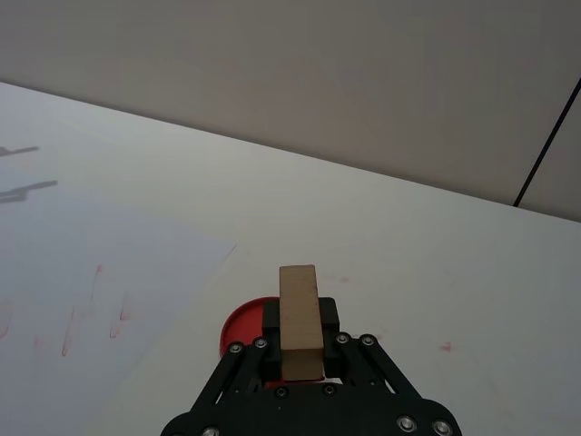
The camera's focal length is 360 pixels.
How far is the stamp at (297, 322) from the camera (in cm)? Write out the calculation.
Real size ≈ 1.7 cm
Edge pixels: (279, 323), (320, 321)
Size in the image = √((320 - 279)² + (323 - 321)²) = 41 px
Distance from the camera = focal length · real size / size in the image = 360 · 1.7 / 41 = 14.9 cm
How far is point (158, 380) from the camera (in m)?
0.214
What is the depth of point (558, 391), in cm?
22.9
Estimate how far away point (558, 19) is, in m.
0.319
